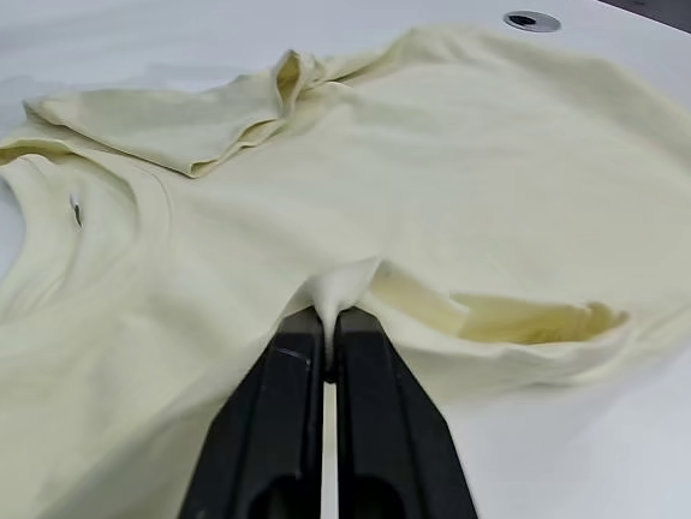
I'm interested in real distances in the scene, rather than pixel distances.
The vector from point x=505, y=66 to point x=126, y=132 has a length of 31.6 cm.
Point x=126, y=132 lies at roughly 24.6 cm from the camera.
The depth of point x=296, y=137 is 26.5 cm.
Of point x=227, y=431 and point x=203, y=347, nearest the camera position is point x=227, y=431.
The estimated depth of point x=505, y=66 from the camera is 34.5 cm.
